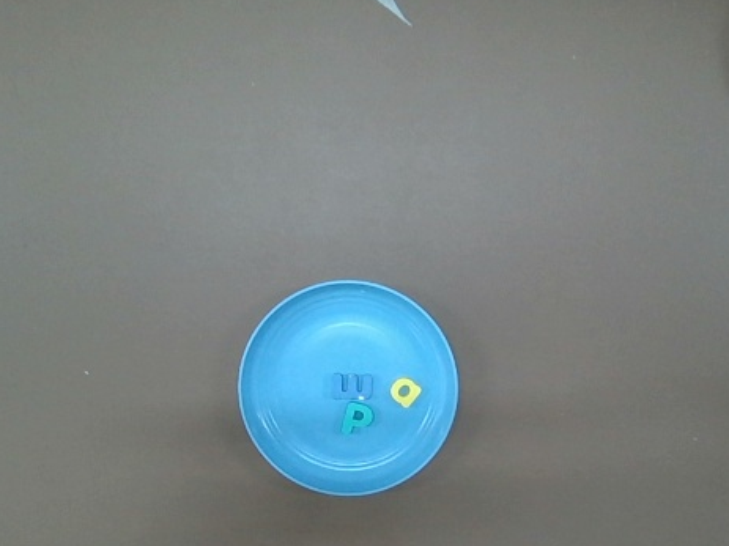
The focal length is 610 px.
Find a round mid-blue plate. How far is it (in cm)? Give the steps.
Pixel: (348, 376)
Endpoints: (240, 387), (457, 387)
Apparent size = 457 − 240 = 217 px
Physical size ≈ 19.6 cm
Distance from the camera = focal length × physical size ÷ apparent size = 610 × 19.6 ÷ 217 = 55.1 cm
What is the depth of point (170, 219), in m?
0.549
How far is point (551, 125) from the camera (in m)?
0.545
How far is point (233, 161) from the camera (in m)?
0.543
